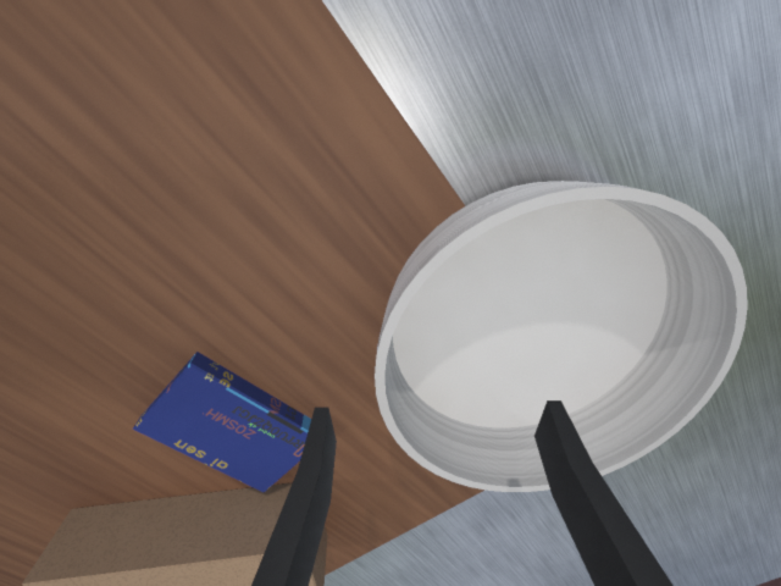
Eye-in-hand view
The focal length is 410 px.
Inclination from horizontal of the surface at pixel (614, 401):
78 deg
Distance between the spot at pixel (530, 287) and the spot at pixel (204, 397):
15 centimetres
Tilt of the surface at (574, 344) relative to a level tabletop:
0 deg
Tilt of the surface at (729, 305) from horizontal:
84 deg
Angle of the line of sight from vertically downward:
28 deg
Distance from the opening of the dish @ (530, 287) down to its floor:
3 centimetres
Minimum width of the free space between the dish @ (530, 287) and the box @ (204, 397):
4 centimetres
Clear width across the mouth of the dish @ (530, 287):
13 centimetres
